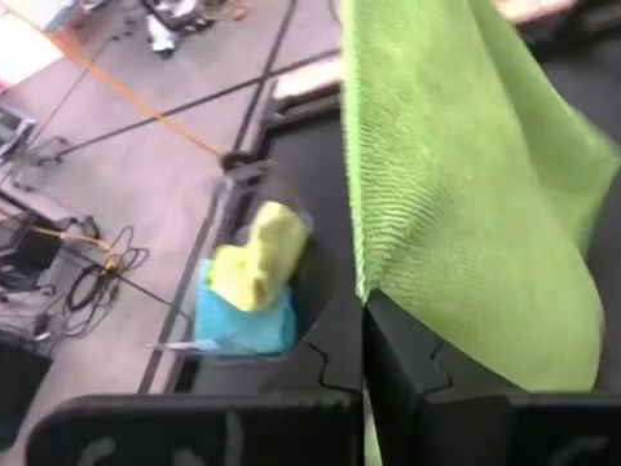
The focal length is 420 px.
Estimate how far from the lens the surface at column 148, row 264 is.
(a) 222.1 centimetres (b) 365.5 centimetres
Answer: (a) 222.1 centimetres
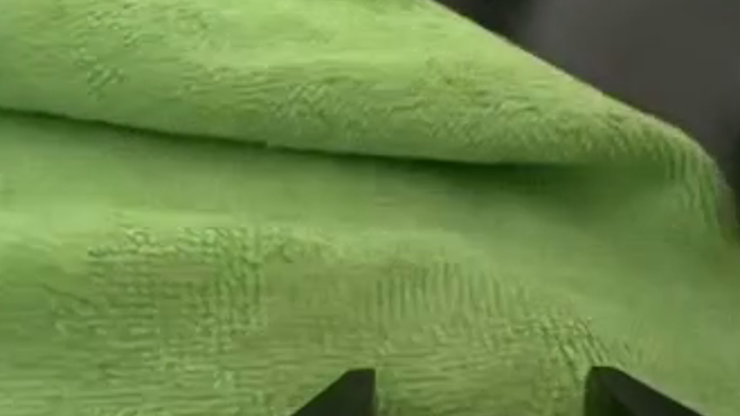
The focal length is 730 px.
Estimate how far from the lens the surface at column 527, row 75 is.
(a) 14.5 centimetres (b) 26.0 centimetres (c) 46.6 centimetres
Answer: (a) 14.5 centimetres
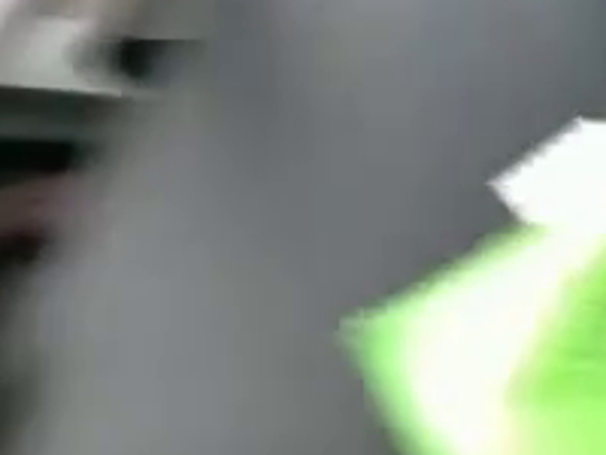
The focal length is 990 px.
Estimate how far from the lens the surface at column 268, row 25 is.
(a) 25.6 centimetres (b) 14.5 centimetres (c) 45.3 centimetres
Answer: (a) 25.6 centimetres
